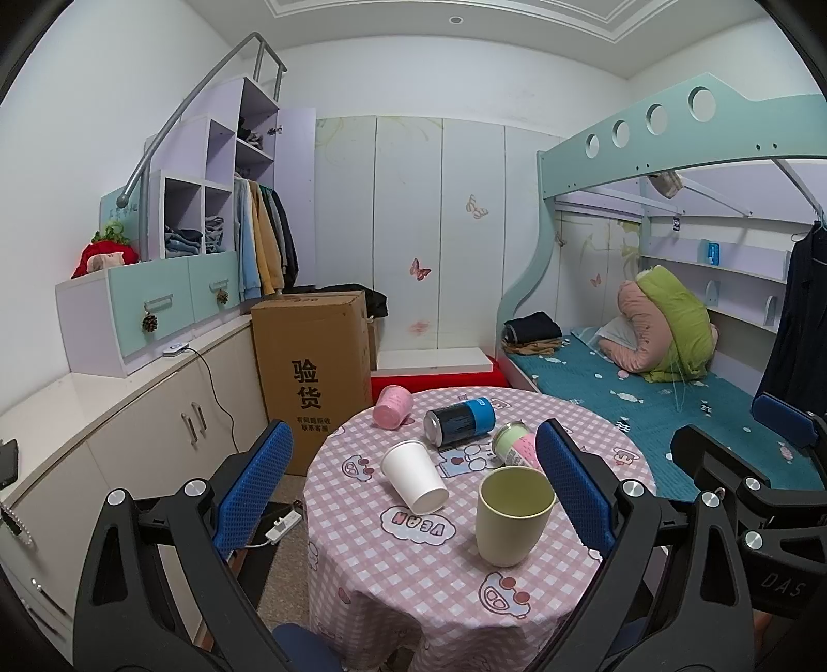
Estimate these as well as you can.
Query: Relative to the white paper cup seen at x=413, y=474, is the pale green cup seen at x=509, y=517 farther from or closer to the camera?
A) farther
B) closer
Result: B)
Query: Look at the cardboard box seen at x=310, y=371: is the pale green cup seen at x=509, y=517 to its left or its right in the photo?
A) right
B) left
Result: A)
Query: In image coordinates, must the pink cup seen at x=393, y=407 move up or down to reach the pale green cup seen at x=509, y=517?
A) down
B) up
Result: A)
